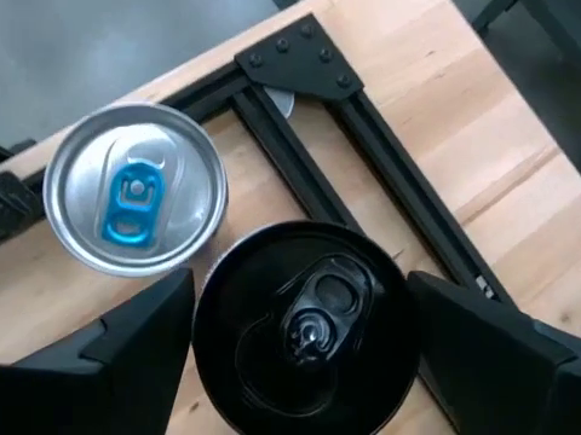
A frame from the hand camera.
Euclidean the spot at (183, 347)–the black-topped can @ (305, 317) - 3.0 cm
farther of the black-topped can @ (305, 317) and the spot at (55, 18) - The spot at (55, 18)
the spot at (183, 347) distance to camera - 9.1 cm
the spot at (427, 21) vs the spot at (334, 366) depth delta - 20.3 cm
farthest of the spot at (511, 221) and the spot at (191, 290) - The spot at (511, 221)
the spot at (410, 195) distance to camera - 25.6 cm
